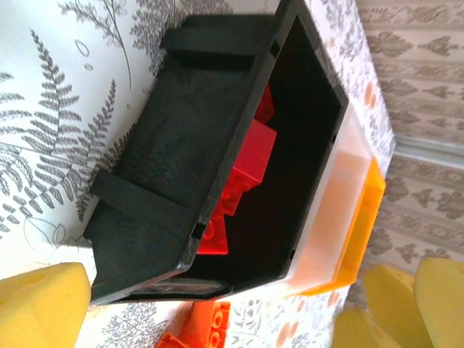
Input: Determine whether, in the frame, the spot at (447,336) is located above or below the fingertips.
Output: below
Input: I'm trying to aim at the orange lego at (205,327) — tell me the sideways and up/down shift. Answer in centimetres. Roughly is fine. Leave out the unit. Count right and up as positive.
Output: [-3, -17]
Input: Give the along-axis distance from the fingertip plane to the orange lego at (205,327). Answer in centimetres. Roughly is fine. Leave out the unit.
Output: 11
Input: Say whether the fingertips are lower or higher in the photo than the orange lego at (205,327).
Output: higher
